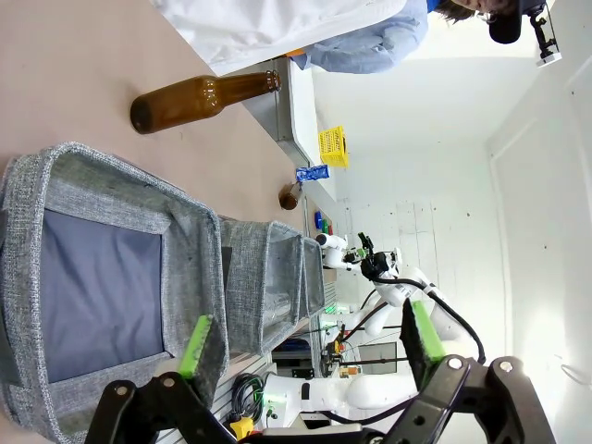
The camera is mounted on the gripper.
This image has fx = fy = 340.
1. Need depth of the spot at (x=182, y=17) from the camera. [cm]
48
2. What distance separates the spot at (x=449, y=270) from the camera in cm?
339
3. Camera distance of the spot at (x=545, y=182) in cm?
215
